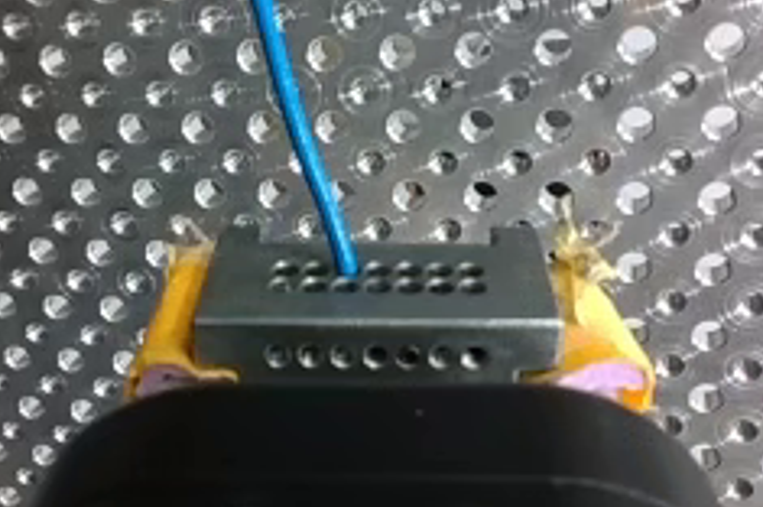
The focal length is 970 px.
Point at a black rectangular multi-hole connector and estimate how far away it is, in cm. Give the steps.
Position in the image: (439, 316)
Edges: (199, 305), (556, 305)
Span in the image = 556 − 199 = 357 px
Real span ≈ 4.1 cm
Distance from the camera = focal length × real span / span in the image = 970 × 4.1 / 357 = 11.1 cm
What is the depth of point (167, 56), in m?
0.271
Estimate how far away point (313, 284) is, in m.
0.118
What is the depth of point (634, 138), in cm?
24.9
